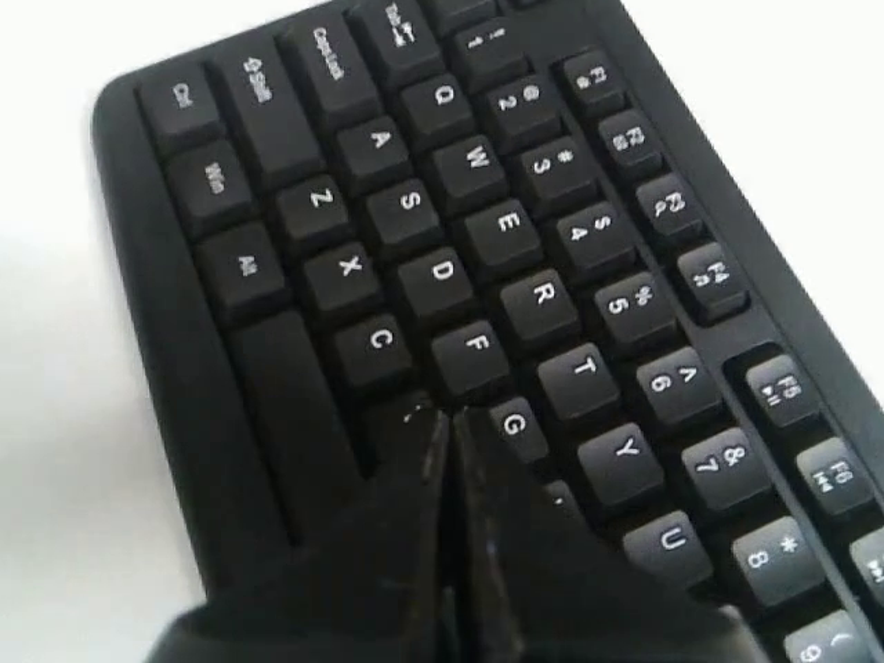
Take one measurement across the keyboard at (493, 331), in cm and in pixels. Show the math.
Actual size ≈ 15.7 cm
Endpoints: (137, 331), (829, 331)
Size in the image = 829 - 137 = 692 px
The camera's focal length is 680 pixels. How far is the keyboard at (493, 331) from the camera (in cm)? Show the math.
Depth = focal length * actual size / size in the image = 680 * 15.7 / 692 = 15.4 cm
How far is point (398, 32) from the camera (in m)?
0.176
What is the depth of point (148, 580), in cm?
15.0
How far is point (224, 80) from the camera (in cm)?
17.3
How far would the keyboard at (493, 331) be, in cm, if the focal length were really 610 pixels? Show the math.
Depth = focal length * actual size / size in the image = 610 * 15.7 / 692 = 13.8 cm
